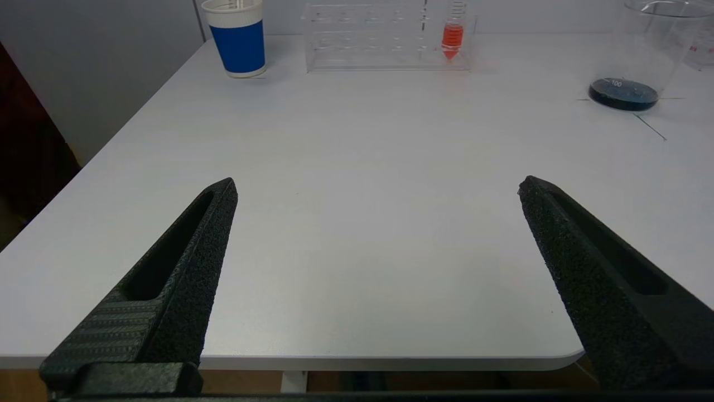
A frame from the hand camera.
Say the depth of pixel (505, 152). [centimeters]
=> 35.5 cm.
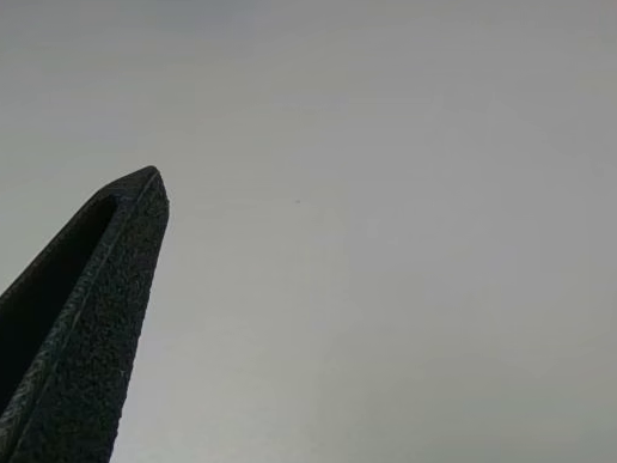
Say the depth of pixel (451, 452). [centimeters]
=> 22.6 cm.
